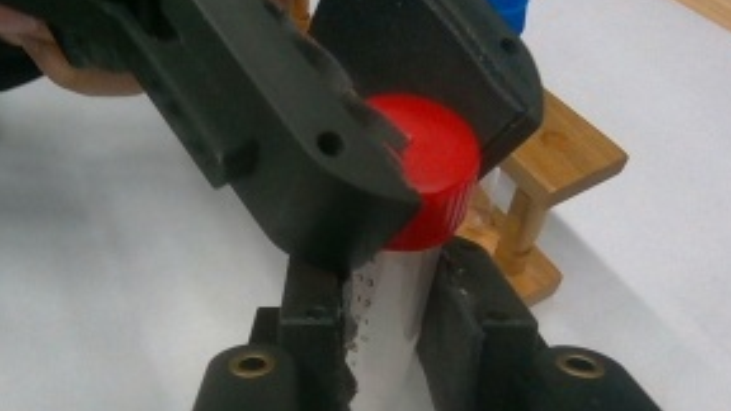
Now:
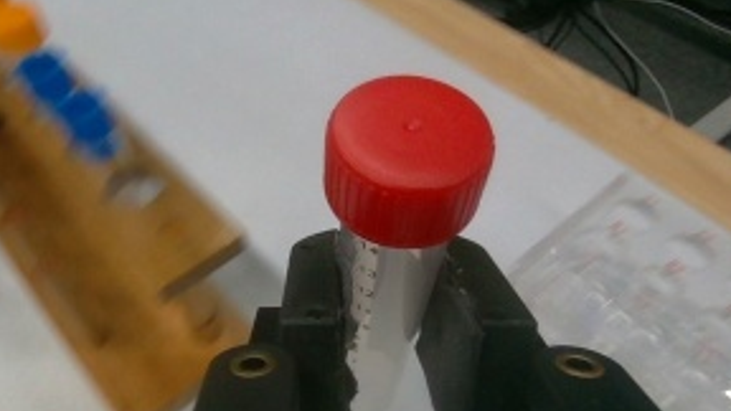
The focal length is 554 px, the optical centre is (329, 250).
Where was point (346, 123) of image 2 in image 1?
moved
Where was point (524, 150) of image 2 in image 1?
out of view
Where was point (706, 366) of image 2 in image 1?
out of view
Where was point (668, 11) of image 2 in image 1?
out of view
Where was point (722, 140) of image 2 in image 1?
out of view
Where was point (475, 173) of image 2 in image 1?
on the gripper
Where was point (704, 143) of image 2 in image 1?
out of view
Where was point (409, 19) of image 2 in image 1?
out of view
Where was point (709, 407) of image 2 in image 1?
out of view
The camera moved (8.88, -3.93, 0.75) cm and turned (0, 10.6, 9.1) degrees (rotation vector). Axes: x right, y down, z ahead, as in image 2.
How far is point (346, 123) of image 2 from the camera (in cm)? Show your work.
In image 1: it moved, so can't triangulate
Depth ≈ 6.2 cm
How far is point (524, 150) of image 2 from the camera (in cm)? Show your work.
In image 1: out of view, so can't triangulate
Depth ≈ 34.9 cm
